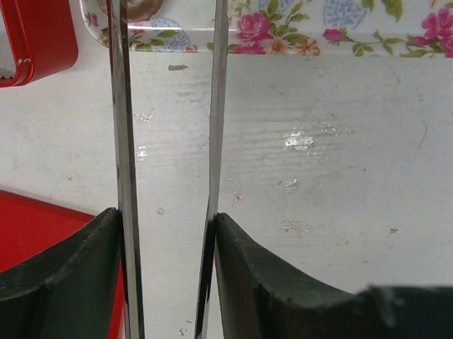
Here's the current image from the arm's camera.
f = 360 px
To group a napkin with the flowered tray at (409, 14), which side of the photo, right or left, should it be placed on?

right

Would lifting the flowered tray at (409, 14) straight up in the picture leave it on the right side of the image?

yes

